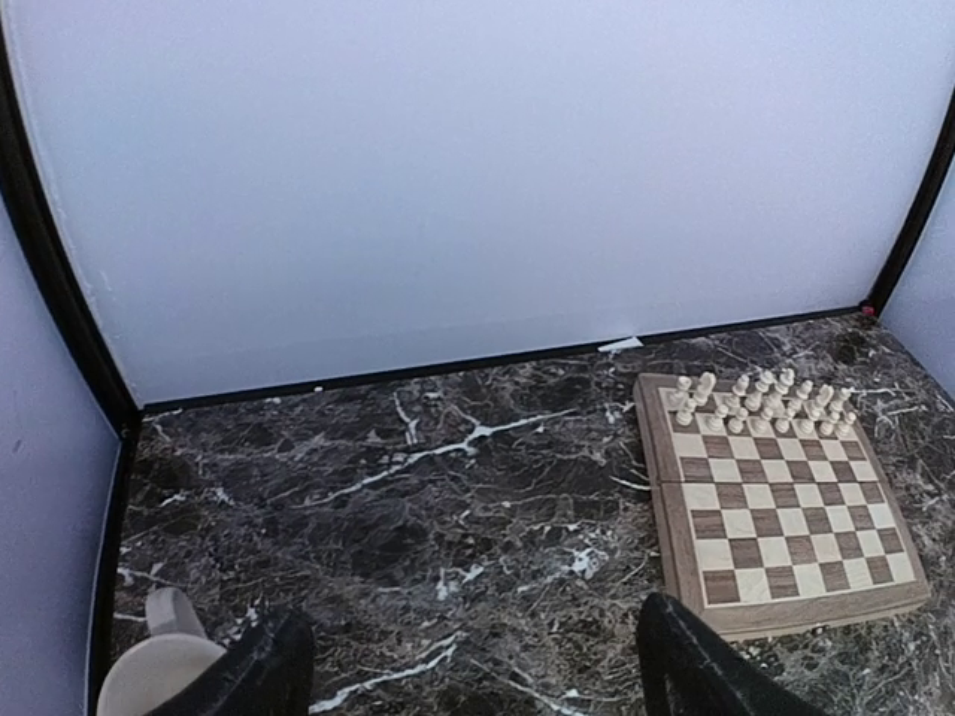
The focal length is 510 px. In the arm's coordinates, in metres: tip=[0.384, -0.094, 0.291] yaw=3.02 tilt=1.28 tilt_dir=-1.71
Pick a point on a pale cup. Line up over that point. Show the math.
Pale cup: at (151, 676)
Going straight down, the gripper lands: below the image
Offset right in the image: about -0.162 m
Offset up in the image: about 0.007 m
Image right, in the arm's axes = (cos(yaw), sin(yaw)) = (cos(3.02), sin(3.02)) = (-0.993, 0.121)
Image up, in the arm's axes = (-sin(yaw), cos(yaw)) = (-0.121, -0.993)
Move = offset right * image right + offset up * image up = -0.162 * (-0.993, 0.121) + 0.007 * (-0.121, -0.993) = (0.160, -0.027) m
New position = tip + move = (0.384, -0.094) + (0.160, -0.027) = (0.544, -0.121) m
Distance to move = sqrt(0.160^2 + (-0.027)^2) = 0.162 m
Lined up before the move (within 0.02 m)? 0.162 >= 0.02, so no
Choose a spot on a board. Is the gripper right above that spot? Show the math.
Board: at (776, 509)
Going straight down, the gripper lands: below the image
Offset right in the image: about 0.296 m
Offset up in the image: about 0.176 m
Image right, in the arm's axes = (cos(yaw), sin(yaw)) = (cos(3.02), sin(3.02)) = (-0.993, 0.121)
Image up, in the arm's axes = (-sin(yaw), cos(yaw)) = (-0.121, -0.993)
Move = offset right * image right + offset up * image up = 0.296 * (-0.993, 0.121) + 0.176 * (-0.121, -0.993) = (-0.315, -0.139) m
New position = tip + move = (0.384, -0.094) + (-0.315, -0.139) = (0.069, -0.233) m
Distance to move = sqrt((-0.315)^2 + (-0.139)^2) = 0.344 m
Lined up (within 0.02 m)? 0.344 >= 0.02, so no
